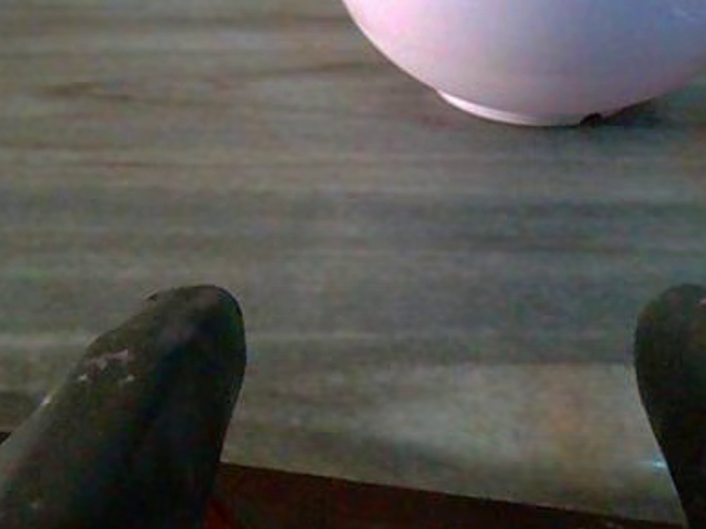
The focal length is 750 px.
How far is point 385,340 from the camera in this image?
5.84 inches

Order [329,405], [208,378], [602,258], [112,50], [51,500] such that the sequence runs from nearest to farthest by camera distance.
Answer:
[51,500] → [208,378] → [329,405] → [602,258] → [112,50]

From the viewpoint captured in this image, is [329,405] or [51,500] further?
[329,405]

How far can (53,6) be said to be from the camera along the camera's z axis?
0.984 feet

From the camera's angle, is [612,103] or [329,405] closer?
[329,405]

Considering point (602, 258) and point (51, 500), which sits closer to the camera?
point (51, 500)

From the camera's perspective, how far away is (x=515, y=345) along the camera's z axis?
5.74 inches

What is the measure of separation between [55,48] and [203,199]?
4.65 inches

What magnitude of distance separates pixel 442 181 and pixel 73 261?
91 mm

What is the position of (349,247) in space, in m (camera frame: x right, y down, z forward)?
(0.000, -0.004, 0.172)

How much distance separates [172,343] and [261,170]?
12.3 cm

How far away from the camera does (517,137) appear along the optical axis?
208 mm

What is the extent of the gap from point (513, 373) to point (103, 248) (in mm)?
98

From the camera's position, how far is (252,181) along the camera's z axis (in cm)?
19.5

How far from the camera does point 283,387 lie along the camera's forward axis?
140 mm

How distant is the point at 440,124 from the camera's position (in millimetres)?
216

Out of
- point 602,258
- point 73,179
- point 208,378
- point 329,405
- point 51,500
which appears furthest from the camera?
point 73,179

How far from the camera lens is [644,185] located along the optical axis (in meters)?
0.19

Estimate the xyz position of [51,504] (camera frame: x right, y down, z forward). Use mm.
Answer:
(-24, 19, 61)

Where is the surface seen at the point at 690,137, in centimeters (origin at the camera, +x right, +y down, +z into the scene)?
(9.7, -3.6, 20.6)

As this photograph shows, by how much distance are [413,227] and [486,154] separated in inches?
1.56

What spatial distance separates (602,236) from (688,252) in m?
0.02

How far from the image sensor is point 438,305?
0.510 feet
